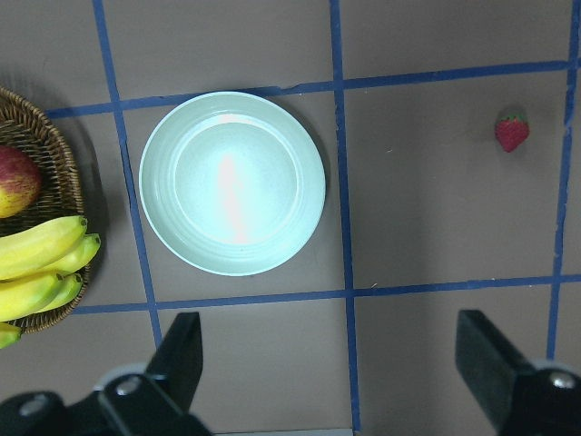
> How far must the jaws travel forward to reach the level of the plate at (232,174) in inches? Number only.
12.2
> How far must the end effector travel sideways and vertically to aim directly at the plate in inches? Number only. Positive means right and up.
-3.5, +0.8
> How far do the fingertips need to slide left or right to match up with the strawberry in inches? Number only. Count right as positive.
+7.7
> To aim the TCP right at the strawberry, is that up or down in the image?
up
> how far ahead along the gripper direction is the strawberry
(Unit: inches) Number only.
11.3
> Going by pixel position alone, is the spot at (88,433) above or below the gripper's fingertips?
below
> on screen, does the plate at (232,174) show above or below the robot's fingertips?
above
